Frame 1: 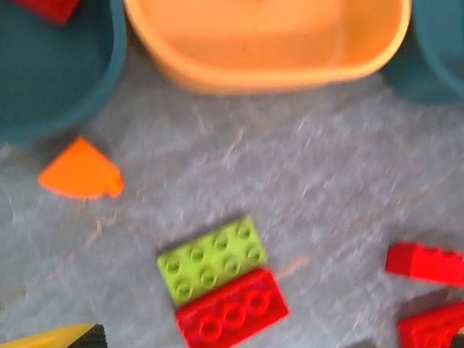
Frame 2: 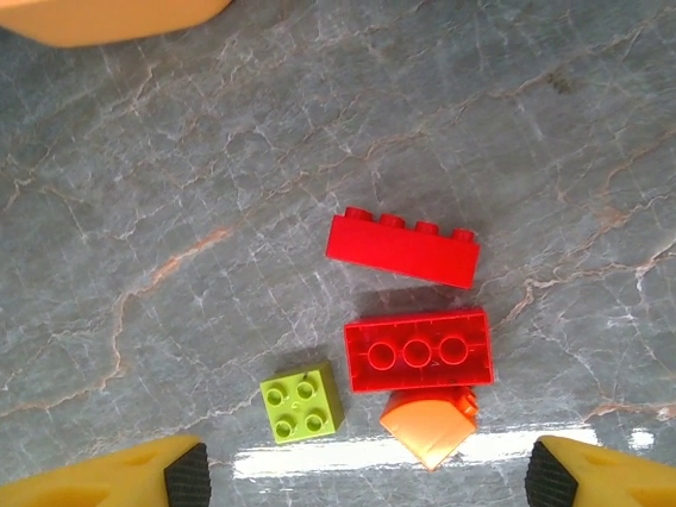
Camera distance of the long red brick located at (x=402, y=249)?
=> 196 mm
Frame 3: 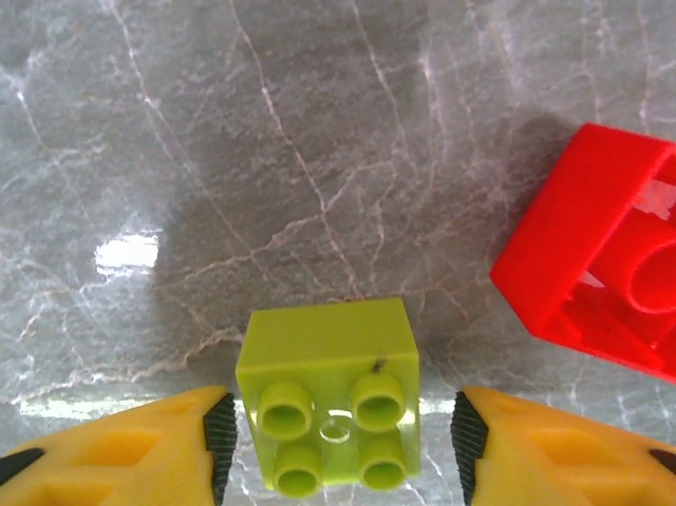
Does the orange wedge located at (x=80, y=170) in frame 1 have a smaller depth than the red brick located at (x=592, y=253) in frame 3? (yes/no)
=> no
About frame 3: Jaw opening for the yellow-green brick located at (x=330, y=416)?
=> 31 mm
